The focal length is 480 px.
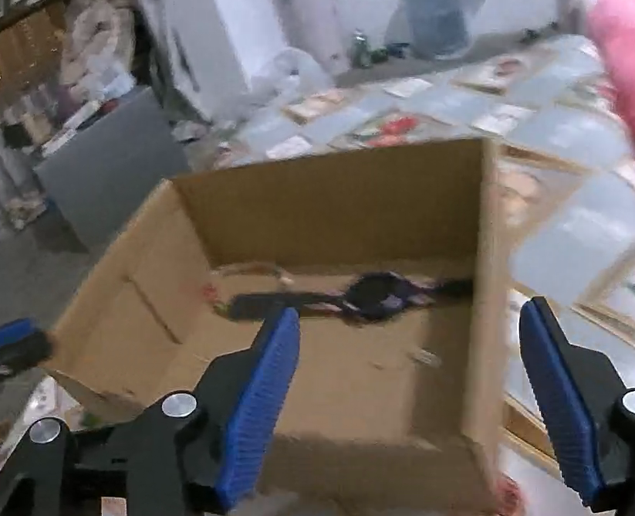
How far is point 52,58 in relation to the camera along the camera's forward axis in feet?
7.771

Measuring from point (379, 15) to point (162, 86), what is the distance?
110.0cm

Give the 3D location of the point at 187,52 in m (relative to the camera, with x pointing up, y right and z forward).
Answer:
(0.893, -0.621, 1.954)

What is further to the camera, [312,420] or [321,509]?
[312,420]

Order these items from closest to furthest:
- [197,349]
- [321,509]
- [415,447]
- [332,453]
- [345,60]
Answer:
[415,447] < [332,453] < [321,509] < [197,349] < [345,60]

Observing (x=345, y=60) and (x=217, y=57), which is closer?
(x=217, y=57)

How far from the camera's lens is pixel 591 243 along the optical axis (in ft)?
1.048

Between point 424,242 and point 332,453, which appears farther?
point 424,242

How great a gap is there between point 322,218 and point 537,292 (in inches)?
7.28

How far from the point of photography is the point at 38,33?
2.237 m

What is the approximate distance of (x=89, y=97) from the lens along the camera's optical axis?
1.714 metres

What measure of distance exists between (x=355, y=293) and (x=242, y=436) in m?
0.304

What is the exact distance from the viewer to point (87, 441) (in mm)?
79

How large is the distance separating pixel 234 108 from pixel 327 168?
1829mm

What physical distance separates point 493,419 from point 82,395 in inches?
10.35

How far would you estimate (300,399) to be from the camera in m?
0.340

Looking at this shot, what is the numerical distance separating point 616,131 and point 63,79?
2.219 meters

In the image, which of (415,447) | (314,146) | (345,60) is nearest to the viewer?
(415,447)

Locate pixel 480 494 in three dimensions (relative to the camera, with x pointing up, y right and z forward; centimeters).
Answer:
(-12.0, 7.4, 20.6)

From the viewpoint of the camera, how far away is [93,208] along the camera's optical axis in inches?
64.52

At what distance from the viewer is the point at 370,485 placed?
0.226 meters

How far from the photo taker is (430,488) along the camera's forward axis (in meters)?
0.210

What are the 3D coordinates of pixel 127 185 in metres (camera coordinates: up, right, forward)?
(0.251, -0.736, 1.705)
